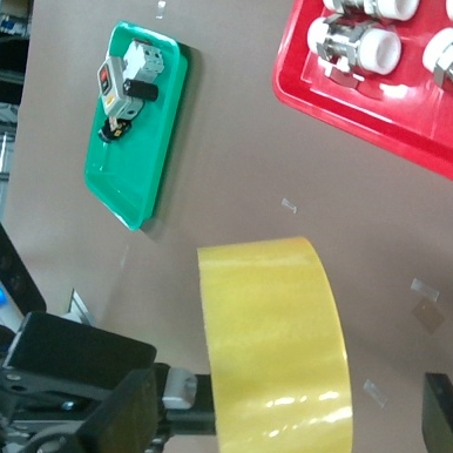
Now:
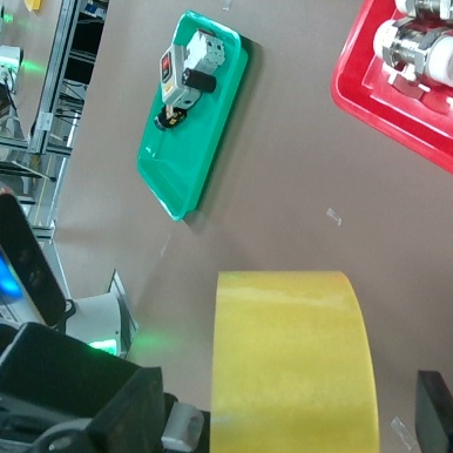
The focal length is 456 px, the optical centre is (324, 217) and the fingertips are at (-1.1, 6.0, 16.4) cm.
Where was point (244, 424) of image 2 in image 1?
[239, 364]
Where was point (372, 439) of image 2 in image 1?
[341, 364]
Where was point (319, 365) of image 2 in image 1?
[296, 306]
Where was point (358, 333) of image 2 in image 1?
[322, 281]
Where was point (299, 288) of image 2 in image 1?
[270, 252]
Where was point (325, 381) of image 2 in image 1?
[299, 319]
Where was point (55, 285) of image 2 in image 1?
[35, 289]
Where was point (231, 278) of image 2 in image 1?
[210, 251]
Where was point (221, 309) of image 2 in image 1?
[206, 276]
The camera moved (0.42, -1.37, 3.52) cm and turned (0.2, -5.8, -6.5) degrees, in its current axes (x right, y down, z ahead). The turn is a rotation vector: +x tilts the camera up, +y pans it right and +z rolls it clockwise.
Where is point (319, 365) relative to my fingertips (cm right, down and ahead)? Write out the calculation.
Match in image 1: (296, 306)
Lens distortion: small
With the camera's turn undone = (296, 306) rotated by (-0.2, 5.8, 6.5) degrees = (332, 306)
Shift in y = 306 - 365 = -59 px
Pixels from centre = 306 - 217 = 89 px
Depth = (focal length · move down - pixels from centre · move ahead) / shift = (456 · (-1.37) - 89 · 3.52) / (-59) = (-624.72 - 313.28) / (-59) = -938 / (-59) = 15.9 cm
Right of the camera = (x - centre x) · depth / focal length = (319 - 324) · 15.9 / 456 = -0.2 cm
Down from the camera = (y - centre y) · depth / focal length = (365 - 217) · 15.9 / 456 = 5.2 cm
Offset = (right, down, depth) - fingertips = (-0.2, 5.2, 15.9) - (-1.1, 6.0, 16.4) = (0.9, -0.8, -0.5) cm
Is that point where the fingertips would close? yes
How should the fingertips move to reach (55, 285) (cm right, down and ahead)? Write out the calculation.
Match in image 1: (35, 289)
Lens distortion: small
With the camera's turn undone = (35, 289) rotated by (-0.2, 5.8, 6.5) degrees = (90, 258)
Shift in x = 90 - 55 = 35 px
Pixels from centre = 90 - 324 = -234 px
Depth = (focal length · move right - pixels from centre · move ahead) / shift = (456 · 0.42 - (-234) · 3.52) / 35 = (191.52 - (-823.68)) / 35 = 1015.2 / 35 = 29.0 cm
Right of the camera ≈ -17.3 cm
Down from the camera ≈ 4.4 cm
Offset = (right, down, depth) - fingertips = (-17.3, 4.4, 29.0) - (-1.1, 6.0, 16.4) = (-16.2, -1.6, 12.6) cm
Is that point where the fingertips would close? no
